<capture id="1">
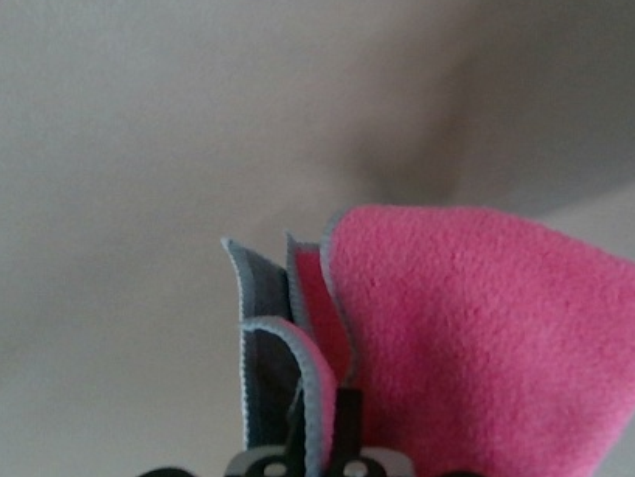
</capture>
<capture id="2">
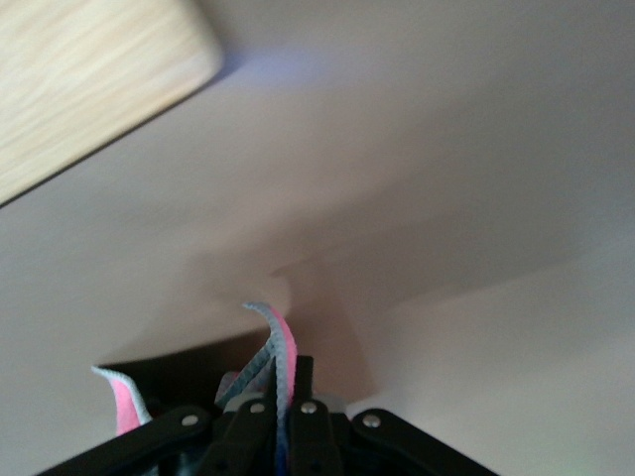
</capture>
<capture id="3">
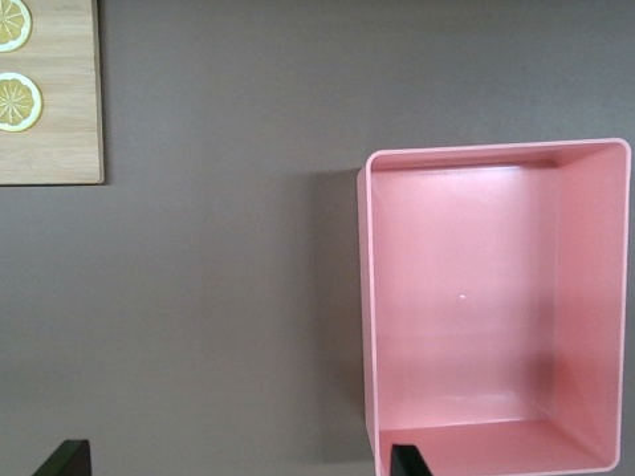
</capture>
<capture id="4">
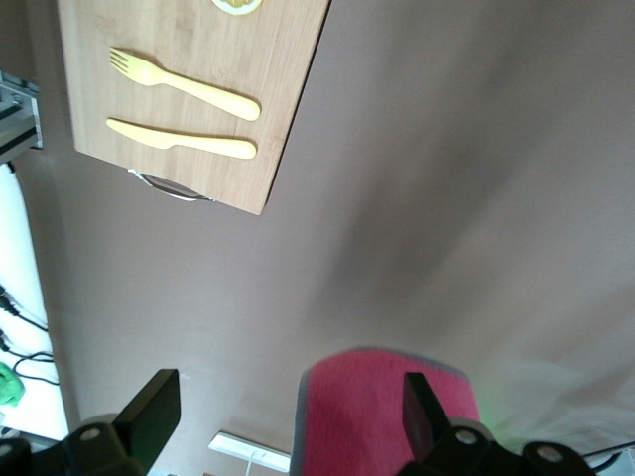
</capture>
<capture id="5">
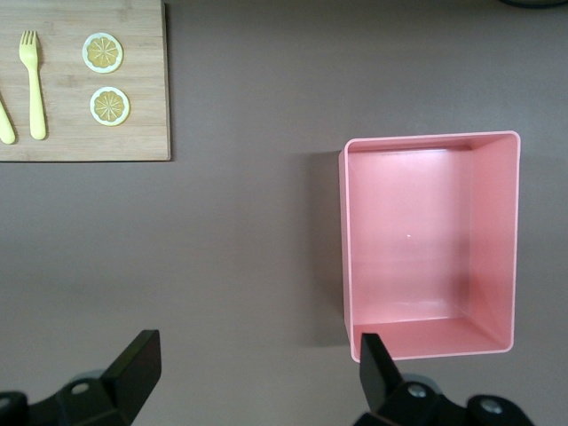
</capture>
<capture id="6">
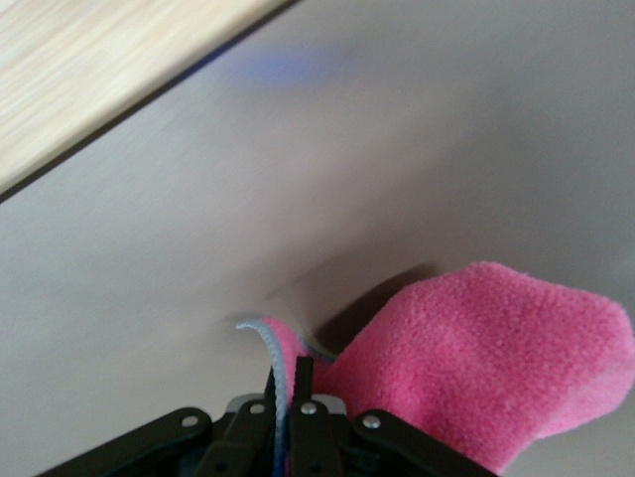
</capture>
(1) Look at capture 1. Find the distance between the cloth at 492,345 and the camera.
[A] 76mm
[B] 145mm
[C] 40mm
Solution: [B] 145mm
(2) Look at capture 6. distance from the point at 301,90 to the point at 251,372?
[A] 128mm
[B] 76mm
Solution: [A] 128mm
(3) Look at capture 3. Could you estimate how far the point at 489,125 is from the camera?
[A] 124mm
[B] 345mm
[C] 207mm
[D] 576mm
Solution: [D] 576mm
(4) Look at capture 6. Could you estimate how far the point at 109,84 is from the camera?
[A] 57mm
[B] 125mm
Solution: [B] 125mm
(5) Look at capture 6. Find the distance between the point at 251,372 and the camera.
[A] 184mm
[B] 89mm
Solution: [A] 184mm
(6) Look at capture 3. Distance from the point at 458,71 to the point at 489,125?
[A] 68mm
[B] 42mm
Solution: [A] 68mm
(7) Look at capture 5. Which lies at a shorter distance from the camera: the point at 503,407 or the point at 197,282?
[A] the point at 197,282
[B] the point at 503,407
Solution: [B] the point at 503,407
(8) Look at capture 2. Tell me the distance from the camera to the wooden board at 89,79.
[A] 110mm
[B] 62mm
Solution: [A] 110mm
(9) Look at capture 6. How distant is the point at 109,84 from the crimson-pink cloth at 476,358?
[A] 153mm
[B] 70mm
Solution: [A] 153mm
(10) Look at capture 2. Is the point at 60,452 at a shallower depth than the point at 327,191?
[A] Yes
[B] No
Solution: [B] No
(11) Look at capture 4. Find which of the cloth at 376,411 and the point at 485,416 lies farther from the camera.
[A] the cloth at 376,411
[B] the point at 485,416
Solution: [B] the point at 485,416
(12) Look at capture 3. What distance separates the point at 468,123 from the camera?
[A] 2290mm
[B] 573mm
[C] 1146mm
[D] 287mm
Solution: [B] 573mm
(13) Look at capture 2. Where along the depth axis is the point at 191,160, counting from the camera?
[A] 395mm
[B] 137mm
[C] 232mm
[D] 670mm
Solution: [B] 137mm
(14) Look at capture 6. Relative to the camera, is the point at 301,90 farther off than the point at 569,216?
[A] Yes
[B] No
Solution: [B] No
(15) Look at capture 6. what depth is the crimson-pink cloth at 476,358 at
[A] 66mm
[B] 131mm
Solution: [B] 131mm
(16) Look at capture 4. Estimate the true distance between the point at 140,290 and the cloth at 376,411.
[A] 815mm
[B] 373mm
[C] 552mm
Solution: [C] 552mm
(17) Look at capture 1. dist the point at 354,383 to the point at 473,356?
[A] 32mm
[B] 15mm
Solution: [A] 32mm
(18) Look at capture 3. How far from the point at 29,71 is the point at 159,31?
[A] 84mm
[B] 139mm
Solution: [B] 139mm
